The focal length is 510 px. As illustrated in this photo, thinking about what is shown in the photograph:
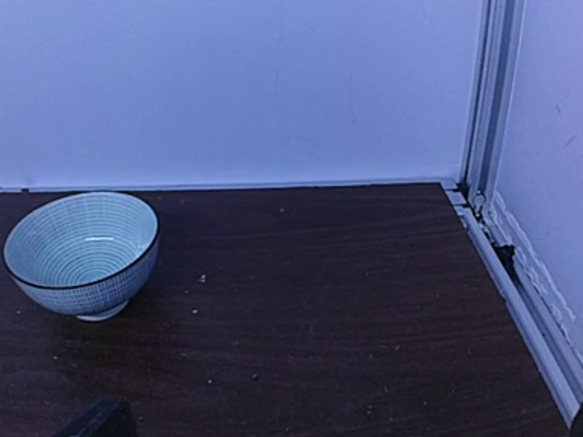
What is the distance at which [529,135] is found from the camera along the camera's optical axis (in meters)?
0.42

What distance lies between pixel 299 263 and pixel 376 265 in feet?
0.20

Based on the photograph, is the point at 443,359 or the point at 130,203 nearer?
the point at 443,359

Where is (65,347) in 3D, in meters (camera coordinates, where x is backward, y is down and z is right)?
(-0.320, 0.089, -0.153)

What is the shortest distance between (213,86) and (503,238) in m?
0.32

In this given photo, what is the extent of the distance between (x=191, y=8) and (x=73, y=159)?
200 mm

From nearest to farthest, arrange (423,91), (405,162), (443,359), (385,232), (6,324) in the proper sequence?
(443,359) → (6,324) → (385,232) → (423,91) → (405,162)

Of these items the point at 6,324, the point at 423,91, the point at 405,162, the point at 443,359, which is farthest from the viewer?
the point at 405,162

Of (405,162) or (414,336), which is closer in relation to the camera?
(414,336)

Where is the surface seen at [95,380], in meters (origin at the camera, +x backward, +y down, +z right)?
(-0.299, 0.103, -0.124)

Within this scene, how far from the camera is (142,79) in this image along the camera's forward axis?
1.501 ft

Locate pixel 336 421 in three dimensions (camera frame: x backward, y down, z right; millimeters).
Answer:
(-276, 115, 23)

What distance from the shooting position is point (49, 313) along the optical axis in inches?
13.58

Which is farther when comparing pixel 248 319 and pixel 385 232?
pixel 385 232

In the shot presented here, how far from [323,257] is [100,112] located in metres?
0.26

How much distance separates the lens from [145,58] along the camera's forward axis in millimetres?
447

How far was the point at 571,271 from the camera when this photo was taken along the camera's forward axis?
0.37m

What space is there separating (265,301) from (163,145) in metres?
0.21

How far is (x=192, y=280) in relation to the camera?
1.250ft

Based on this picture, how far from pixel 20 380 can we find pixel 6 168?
0.964 feet

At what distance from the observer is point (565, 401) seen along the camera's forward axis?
27.0 cm

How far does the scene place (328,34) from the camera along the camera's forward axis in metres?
0.44

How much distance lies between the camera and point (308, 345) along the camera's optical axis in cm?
32.6
